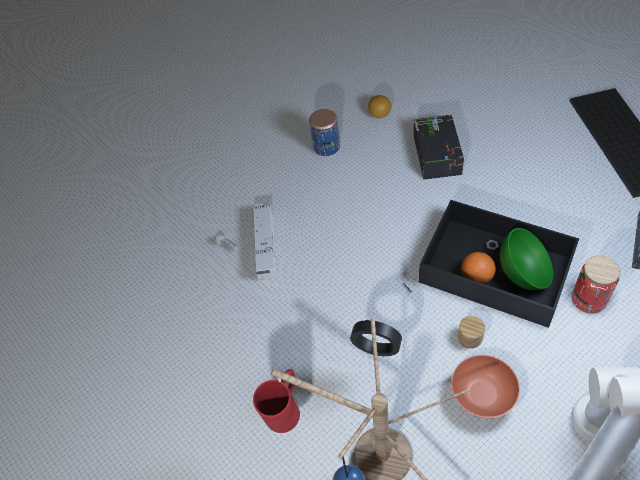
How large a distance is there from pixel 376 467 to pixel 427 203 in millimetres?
675

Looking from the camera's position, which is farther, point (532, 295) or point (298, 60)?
point (298, 60)

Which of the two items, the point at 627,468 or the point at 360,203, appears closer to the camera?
the point at 627,468

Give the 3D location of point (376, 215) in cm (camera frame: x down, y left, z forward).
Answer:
(-6.1, -14.1, 167.8)

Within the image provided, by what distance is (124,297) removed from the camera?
1.608m

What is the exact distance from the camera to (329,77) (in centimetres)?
199.5

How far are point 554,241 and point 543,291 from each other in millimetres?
119

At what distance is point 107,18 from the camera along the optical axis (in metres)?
2.279

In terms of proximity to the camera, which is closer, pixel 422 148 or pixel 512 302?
pixel 512 302

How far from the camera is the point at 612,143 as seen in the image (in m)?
1.722

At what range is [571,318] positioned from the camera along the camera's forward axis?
1.462 metres

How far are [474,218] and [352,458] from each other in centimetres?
62.9

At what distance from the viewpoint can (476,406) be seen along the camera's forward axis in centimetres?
136.3

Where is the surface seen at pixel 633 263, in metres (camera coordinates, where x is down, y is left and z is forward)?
(0.053, -0.705, 1.510)

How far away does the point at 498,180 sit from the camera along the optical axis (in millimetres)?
1705

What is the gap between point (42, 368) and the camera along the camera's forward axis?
1.517m

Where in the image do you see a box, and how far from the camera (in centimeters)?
(264, 241), 161.5 centimeters

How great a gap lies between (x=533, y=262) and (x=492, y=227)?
125 millimetres
